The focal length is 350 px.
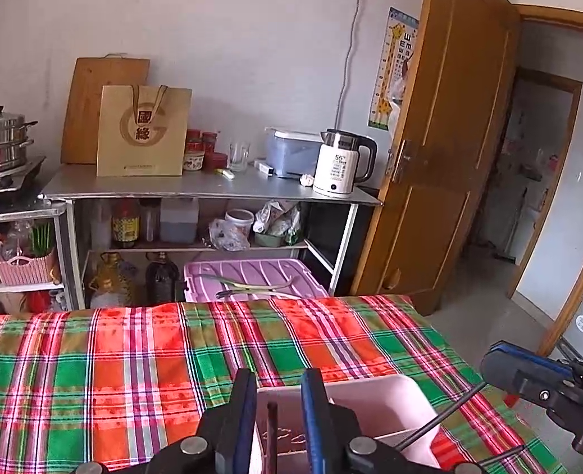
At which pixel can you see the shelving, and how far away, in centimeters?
(196, 194), 104.5 centimeters

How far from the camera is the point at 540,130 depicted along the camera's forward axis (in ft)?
9.21

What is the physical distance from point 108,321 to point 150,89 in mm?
862

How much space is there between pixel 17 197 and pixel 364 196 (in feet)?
4.10

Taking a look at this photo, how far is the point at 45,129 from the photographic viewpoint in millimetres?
1105

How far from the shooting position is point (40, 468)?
0.713ft

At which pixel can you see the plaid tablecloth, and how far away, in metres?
(117, 373), 0.370 metres

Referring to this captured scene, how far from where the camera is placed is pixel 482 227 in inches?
130.52

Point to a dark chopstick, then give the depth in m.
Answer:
(272, 450), 0.200 m

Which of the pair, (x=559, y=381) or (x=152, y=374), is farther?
(x=152, y=374)

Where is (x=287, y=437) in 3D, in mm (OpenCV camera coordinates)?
(-2, 161, 246)

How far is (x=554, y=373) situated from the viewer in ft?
0.40

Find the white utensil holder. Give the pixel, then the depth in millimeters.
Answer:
(390, 401), 277 millimeters

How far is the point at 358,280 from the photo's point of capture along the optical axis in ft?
4.97

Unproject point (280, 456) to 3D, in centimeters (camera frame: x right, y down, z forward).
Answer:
(-0.7, 14.9, 20.3)

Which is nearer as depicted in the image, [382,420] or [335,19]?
[382,420]

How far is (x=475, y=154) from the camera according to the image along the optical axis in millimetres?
1567

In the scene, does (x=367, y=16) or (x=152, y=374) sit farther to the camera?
(x=367, y=16)

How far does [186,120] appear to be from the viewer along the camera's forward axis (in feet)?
3.69

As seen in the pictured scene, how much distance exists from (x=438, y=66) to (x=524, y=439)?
1335 millimetres

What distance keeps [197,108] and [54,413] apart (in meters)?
1.31
